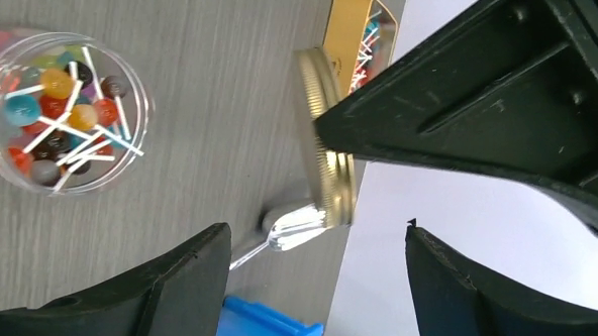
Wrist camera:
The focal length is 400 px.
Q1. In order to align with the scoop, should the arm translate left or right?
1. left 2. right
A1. 1

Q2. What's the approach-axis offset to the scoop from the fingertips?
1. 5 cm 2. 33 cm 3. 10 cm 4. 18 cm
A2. 4

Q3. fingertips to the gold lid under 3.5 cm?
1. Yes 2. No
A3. 1

